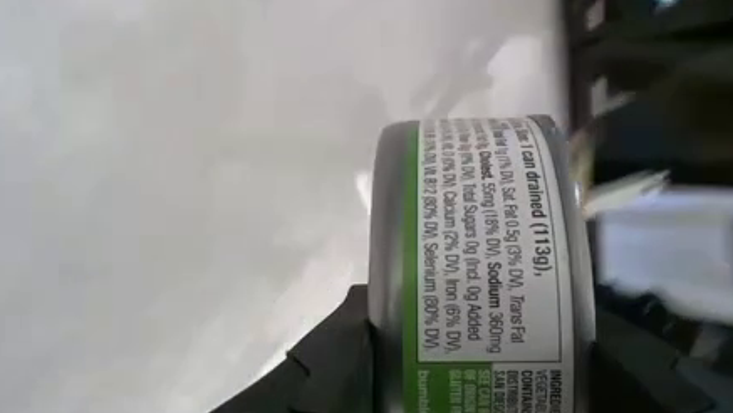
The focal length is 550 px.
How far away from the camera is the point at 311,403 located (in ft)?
0.203

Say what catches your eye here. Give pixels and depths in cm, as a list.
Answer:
- tin (483, 316): 7.5 cm

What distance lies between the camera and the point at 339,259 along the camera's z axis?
0.267 metres

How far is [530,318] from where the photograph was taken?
7.4 cm

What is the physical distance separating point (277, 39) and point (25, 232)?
116 millimetres

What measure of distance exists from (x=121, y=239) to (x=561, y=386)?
14.4 cm

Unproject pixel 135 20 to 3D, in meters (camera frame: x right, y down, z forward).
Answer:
(-0.070, -0.056, 0.172)

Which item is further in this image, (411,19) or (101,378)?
(411,19)

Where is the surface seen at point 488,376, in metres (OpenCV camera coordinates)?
(0.017, 0.024, 0.073)

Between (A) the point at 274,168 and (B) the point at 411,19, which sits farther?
(B) the point at 411,19

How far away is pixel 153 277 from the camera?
7.22 inches

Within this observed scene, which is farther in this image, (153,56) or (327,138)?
(327,138)

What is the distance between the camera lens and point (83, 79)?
0.528 ft

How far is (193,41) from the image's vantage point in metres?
0.190

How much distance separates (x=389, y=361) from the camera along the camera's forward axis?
0.253ft

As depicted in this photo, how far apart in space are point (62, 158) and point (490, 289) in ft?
0.436

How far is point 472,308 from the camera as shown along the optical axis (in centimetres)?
7.5

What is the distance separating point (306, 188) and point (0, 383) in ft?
0.424
